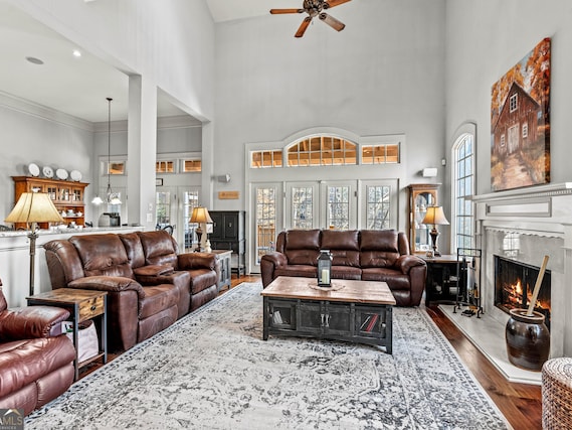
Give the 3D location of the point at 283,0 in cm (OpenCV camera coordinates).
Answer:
(-5, -443, 665)

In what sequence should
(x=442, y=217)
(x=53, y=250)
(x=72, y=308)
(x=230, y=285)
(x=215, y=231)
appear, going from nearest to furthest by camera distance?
(x=72, y=308) < (x=53, y=250) < (x=442, y=217) < (x=230, y=285) < (x=215, y=231)

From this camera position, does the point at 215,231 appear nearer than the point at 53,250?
No

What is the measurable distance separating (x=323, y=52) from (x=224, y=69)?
2.25m

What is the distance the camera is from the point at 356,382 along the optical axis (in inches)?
96.3

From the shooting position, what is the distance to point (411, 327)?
3.68 m

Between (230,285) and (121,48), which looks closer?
(121,48)

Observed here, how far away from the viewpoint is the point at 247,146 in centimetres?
709

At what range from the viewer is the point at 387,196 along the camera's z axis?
6430 millimetres

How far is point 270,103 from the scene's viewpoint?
276 inches

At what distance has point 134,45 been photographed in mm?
4735

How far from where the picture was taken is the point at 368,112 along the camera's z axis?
6.53 metres

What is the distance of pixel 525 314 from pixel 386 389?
1378 millimetres

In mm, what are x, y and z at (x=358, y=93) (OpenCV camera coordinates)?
(1464, -2475, 6565)

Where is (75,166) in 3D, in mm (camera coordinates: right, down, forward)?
(-5267, -1210, 7975)

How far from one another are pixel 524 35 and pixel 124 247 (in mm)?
5036

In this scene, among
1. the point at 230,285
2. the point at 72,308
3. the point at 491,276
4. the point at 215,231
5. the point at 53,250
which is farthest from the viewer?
the point at 215,231

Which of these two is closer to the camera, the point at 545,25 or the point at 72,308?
the point at 72,308

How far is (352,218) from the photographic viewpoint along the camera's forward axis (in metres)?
6.58

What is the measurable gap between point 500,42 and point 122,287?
5003 millimetres

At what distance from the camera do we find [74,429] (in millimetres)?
1853

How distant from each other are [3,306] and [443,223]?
16.9 ft

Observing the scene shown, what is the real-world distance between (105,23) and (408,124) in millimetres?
5283
